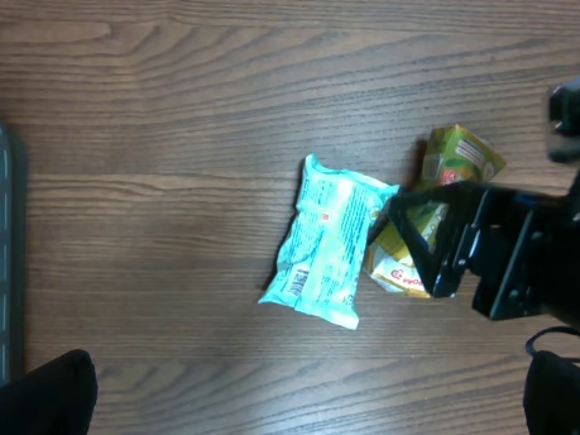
In which direction and by how much should the end effector translate sideways to align with the teal packet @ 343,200?
3.2 centimeters right, roughly.
In the direction the fingers point, how far is the teal packet ahead of the jaws?
23.2 centimeters along the approach axis.
Robot, how far forward along the gripper's axis is the white barcode @ 300,277 from your fingertips?
Around 20.8 centimeters forward.
